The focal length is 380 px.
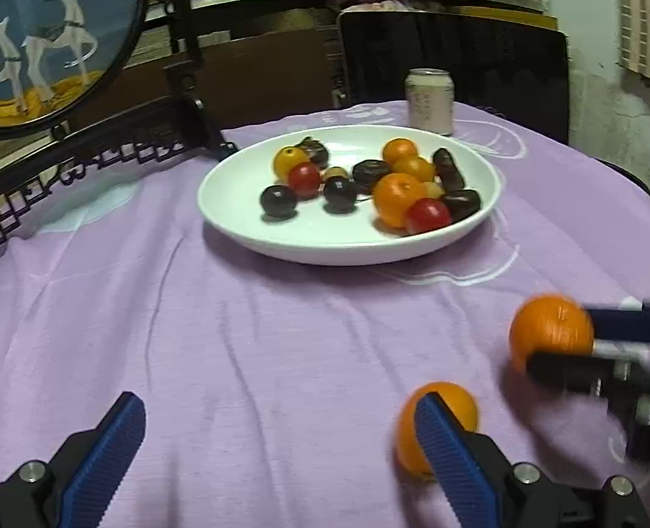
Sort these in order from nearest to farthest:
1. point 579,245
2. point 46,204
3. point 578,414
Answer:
point 578,414 < point 579,245 < point 46,204

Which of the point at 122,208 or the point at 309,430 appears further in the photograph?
the point at 122,208

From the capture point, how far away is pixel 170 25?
908 mm

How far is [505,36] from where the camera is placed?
3.366 ft

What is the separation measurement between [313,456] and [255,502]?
0.032 metres

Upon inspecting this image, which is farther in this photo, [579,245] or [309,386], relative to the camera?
[579,245]

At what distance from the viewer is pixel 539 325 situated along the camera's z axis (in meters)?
0.147

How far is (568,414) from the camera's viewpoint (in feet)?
0.490

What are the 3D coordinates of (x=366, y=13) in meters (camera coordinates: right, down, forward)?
(0.142, -0.728, 0.919)

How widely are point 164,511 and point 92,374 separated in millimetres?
103

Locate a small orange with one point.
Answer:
(457, 405)

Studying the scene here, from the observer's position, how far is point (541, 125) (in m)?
1.236

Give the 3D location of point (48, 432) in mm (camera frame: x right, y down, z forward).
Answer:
(-151, 92, 151)

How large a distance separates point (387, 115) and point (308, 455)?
1.754 ft

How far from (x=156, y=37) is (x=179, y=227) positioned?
959 millimetres

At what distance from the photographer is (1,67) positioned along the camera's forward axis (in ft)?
0.813

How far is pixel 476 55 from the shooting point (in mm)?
1049

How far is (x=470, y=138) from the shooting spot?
469mm
